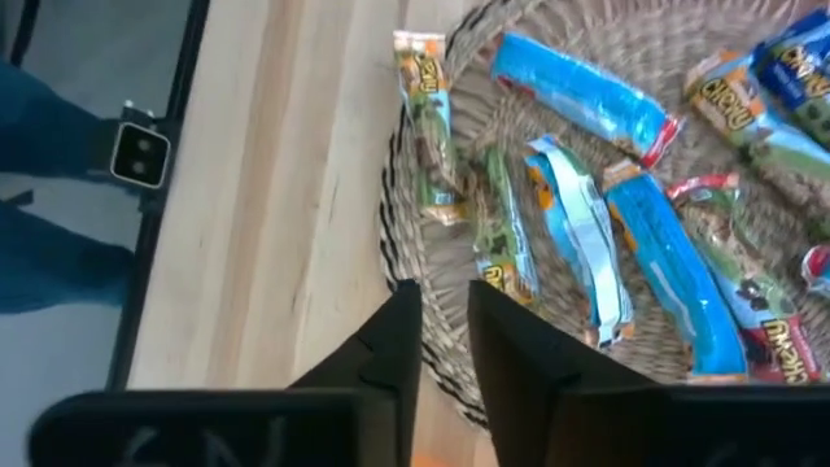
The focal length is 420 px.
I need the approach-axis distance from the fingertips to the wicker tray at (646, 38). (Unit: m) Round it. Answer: 0.21 meters.
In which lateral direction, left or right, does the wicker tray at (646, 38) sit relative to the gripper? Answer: Right.
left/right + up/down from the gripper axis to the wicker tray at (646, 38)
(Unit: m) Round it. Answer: Right by 0.14 meters and up by 0.08 meters.
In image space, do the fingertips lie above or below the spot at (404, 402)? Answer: Above.
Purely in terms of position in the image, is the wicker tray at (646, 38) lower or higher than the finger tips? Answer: Higher.
